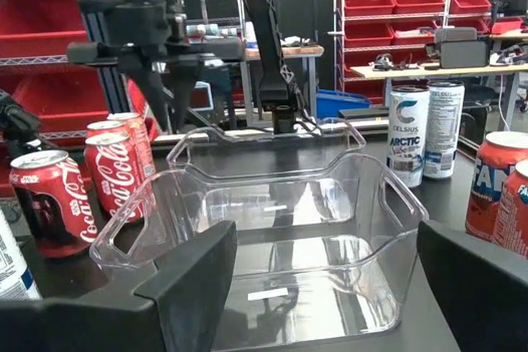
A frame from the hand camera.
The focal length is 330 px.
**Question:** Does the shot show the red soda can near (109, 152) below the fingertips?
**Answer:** No.

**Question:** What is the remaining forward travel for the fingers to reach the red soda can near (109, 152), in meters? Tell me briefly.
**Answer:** The red soda can near (109, 152) is 0.312 metres ahead.

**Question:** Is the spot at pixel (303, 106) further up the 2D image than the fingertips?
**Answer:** Yes.

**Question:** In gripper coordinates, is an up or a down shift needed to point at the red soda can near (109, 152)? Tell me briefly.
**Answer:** It's down.

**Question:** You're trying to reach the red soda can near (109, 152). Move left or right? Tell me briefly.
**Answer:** Left, no doubt.

